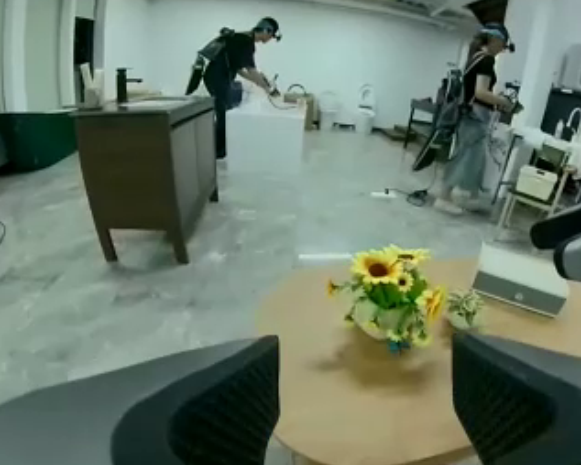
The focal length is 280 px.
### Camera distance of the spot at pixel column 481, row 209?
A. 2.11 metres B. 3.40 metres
A.

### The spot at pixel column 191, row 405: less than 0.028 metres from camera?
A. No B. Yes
A.

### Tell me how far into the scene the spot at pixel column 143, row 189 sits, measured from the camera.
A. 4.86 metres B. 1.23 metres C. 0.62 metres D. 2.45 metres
B.

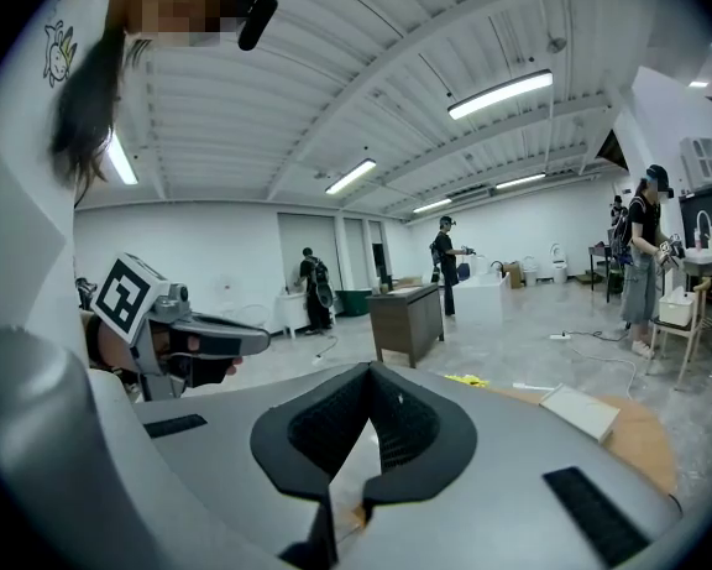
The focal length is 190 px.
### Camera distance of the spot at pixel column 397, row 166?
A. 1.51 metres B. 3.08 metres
B.

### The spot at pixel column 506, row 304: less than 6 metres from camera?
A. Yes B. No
A.

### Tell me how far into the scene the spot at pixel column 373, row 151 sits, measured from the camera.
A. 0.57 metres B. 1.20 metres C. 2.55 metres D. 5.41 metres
C.

